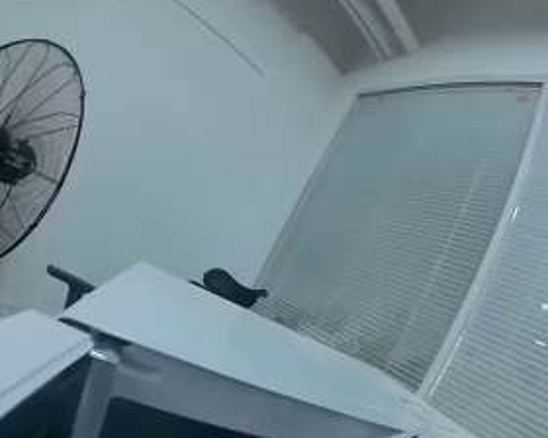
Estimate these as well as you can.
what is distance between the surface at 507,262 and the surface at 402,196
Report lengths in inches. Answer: 21.8 inches.
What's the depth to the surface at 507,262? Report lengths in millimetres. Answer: 807 millimetres.
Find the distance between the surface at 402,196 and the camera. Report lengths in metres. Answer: 1.277 metres.
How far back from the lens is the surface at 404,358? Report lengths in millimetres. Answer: 870 millimetres.
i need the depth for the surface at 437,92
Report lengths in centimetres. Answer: 149.1 centimetres.
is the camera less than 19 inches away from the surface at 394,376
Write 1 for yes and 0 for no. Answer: 0
